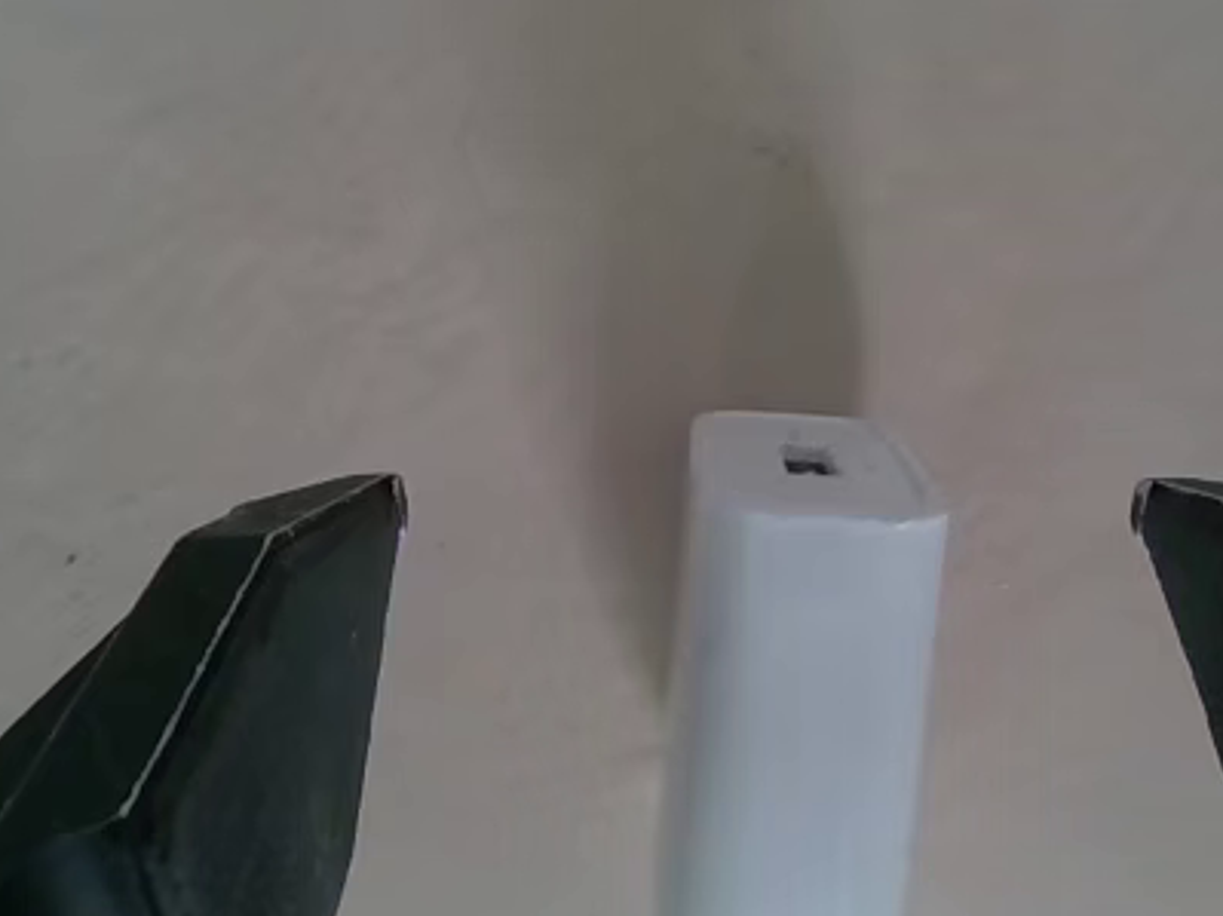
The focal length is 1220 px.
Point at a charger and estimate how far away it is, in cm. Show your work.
Position in the image: (795, 700)
Edges: (670, 713), (924, 734)
Size in pixels = √((924 − 670)² + (734 − 713)²) = 255 px
Real size ≈ 2.6 cm
Distance = focal length × real size ÷ size in pixels = 1220 × 2.6 ÷ 255 = 12.4 cm
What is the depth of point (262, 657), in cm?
7.1
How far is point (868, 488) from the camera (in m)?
0.122
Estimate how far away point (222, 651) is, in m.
0.068
